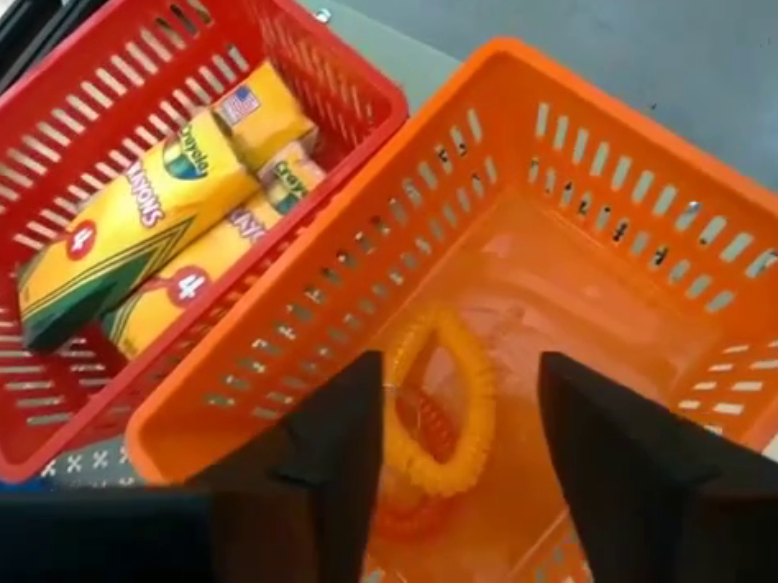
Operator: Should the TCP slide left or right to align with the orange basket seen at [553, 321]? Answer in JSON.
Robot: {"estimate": "right"}
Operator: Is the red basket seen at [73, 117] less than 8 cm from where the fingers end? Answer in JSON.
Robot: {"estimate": false}
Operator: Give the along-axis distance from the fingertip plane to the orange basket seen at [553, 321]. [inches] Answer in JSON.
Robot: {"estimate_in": 2.7}
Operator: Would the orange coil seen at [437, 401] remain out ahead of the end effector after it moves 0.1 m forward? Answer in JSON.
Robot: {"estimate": false}
